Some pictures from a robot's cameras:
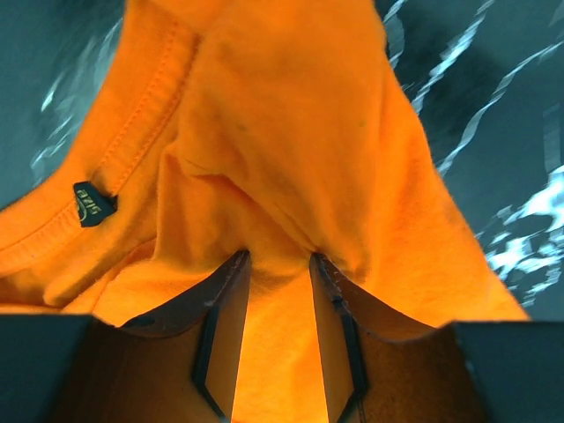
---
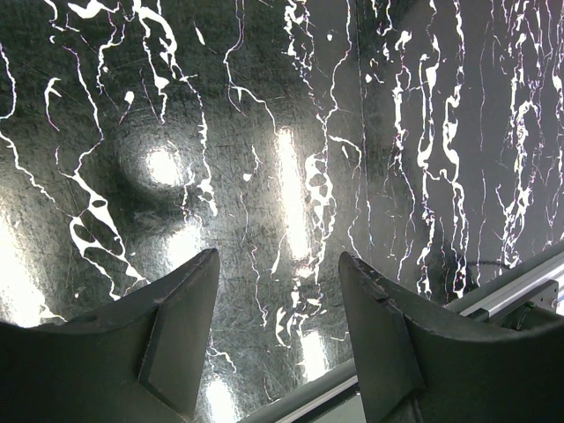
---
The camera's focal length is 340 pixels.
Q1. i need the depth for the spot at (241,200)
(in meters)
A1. approx. 0.249 m

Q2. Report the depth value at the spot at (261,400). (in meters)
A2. approx. 0.289 m

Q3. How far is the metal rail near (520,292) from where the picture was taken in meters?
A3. approx. 0.482 m

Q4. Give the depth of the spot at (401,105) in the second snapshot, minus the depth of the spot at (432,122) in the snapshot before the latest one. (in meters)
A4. 0.178 m

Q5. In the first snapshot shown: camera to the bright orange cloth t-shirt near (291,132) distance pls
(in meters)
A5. approx. 0.116 m

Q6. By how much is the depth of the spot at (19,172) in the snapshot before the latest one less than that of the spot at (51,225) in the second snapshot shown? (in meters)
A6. 0.071 m

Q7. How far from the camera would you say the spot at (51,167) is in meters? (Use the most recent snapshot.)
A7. approx. 0.189 m

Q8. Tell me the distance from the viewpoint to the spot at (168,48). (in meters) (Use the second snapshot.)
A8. approx. 0.208 m

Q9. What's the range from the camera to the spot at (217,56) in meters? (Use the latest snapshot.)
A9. approx. 0.223 m

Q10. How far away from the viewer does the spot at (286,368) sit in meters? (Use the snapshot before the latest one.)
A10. approx. 0.171 m

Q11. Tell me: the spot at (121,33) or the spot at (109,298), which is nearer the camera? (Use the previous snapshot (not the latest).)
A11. the spot at (121,33)

